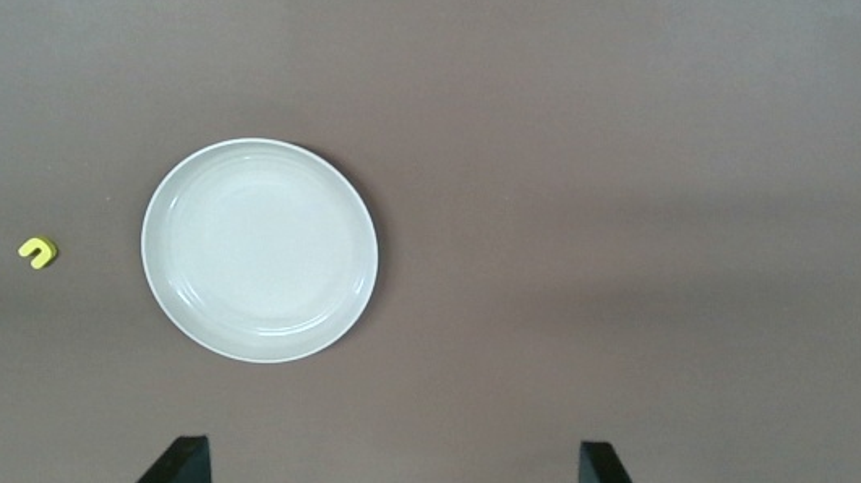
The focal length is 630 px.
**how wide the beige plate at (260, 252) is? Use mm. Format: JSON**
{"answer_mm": 201}

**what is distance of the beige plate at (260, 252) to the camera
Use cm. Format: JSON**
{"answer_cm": 55.2}

